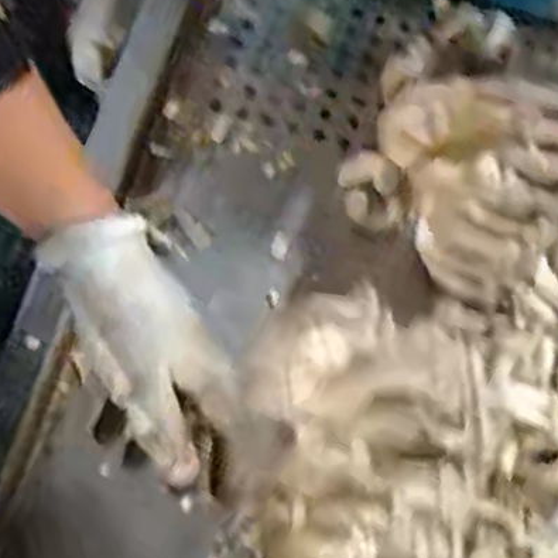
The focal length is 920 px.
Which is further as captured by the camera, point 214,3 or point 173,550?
point 214,3

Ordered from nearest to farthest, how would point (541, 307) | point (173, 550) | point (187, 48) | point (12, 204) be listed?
1. point (12, 204)
2. point (173, 550)
3. point (541, 307)
4. point (187, 48)

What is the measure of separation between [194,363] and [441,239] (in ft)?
0.73

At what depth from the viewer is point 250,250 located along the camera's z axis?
2.148ft

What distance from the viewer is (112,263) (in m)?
0.44

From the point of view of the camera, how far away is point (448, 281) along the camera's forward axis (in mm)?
650

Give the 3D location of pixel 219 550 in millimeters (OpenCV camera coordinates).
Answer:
(-37, 169, 563)

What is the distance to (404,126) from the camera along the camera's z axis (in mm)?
586

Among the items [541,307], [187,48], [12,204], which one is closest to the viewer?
[12,204]

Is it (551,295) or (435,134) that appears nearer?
(435,134)

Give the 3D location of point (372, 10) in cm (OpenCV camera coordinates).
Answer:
(7.7, -22.2, 77.0)

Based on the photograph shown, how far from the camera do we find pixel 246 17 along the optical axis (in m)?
0.74

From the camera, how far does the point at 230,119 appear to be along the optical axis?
70.1 centimetres

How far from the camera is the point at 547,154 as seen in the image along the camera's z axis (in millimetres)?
586

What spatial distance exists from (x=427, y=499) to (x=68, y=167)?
24.2 centimetres

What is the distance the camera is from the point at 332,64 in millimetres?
733

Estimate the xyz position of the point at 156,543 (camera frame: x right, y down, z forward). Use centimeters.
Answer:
(-7.7, 16.5, 56.7)

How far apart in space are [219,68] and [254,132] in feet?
0.20

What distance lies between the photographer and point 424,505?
449 millimetres

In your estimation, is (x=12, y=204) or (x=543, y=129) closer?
(x=12, y=204)

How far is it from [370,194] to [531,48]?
7.77 inches

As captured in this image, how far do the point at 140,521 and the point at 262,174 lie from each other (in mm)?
268

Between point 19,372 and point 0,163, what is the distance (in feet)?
0.44
